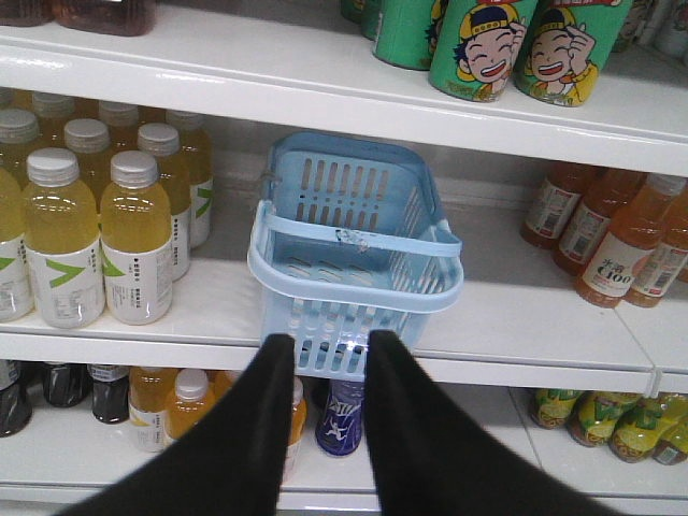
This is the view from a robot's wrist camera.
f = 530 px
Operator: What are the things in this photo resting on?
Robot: They are on white shelves.
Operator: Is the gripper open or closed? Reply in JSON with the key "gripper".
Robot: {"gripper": "open"}
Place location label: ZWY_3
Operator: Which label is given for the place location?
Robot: The place location label is ZWY_3.
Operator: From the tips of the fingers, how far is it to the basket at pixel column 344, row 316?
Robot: about 36.7cm
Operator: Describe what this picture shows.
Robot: A light blue slotted basket sits on a white shelf with bottles of yellow and reddish drinks on either side, green cans with cartoon faces above, more drinks below, and dark blurry gripper fingers in front.
